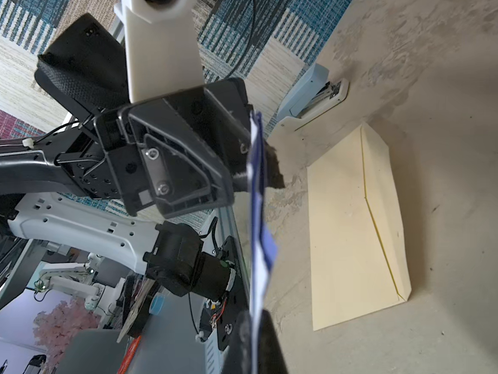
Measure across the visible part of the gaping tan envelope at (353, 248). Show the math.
Real span ≈ 21.8 cm
Endpoints: (338, 143), (363, 315)
Span in pixels = √((363 - 338)² + (315 - 143)²) = 174 px
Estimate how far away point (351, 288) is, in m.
0.291
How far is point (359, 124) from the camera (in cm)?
40.9
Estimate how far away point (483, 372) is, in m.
0.178
